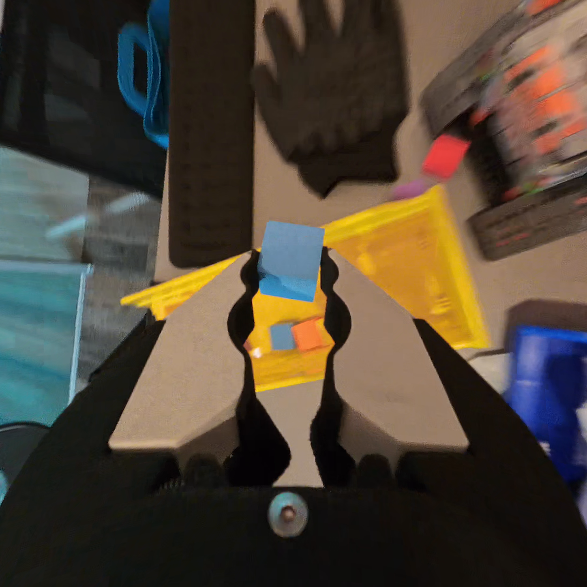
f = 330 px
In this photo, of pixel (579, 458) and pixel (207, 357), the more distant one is pixel (579, 458).
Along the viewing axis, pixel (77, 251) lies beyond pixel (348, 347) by 186.2 cm.
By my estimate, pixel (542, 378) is 26.4 cm from the camera.
